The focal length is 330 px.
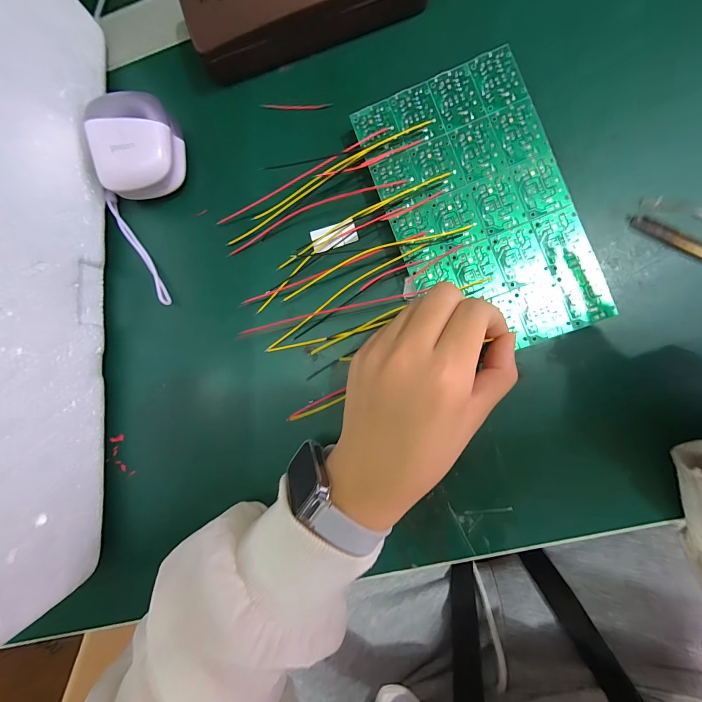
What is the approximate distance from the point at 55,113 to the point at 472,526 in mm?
363

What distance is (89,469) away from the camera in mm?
221

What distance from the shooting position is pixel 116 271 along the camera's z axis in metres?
0.242

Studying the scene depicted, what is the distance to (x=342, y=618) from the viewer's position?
199mm

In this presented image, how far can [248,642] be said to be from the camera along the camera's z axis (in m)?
0.160

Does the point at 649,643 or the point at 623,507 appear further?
the point at 649,643

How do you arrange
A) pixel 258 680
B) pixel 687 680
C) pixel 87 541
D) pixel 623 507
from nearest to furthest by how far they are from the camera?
pixel 258 680 → pixel 623 507 → pixel 87 541 → pixel 687 680

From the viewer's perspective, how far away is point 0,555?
0.563 ft

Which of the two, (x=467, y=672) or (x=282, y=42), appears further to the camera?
(x=467, y=672)

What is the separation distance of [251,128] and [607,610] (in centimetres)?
48.7

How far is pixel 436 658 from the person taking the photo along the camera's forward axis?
312 millimetres

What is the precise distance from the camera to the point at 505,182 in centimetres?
19.9

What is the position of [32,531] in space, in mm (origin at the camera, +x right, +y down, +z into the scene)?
(-181, 102, 187)

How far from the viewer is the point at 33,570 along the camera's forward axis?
0.616ft

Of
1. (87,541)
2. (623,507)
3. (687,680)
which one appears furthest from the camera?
(687,680)

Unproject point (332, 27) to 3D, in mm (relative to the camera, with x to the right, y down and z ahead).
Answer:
(-12, -205, 208)

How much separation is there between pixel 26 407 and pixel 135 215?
0.145m

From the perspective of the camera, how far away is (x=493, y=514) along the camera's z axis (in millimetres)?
210

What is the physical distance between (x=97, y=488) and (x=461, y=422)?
0.813 feet

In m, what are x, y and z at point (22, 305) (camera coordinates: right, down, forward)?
(-0.181, -0.025, 0.182)

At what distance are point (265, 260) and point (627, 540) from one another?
0.398 meters

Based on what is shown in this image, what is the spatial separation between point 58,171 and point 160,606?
0.265 m
